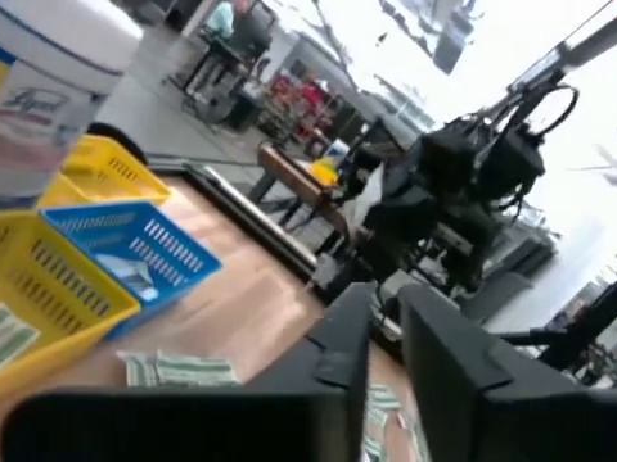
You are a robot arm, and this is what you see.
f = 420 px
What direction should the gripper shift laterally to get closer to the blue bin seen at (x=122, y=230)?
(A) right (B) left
(B) left
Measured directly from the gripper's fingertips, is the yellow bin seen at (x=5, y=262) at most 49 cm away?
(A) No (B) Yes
(B) Yes
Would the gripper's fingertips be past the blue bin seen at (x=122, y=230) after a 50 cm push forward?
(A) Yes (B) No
(A) Yes
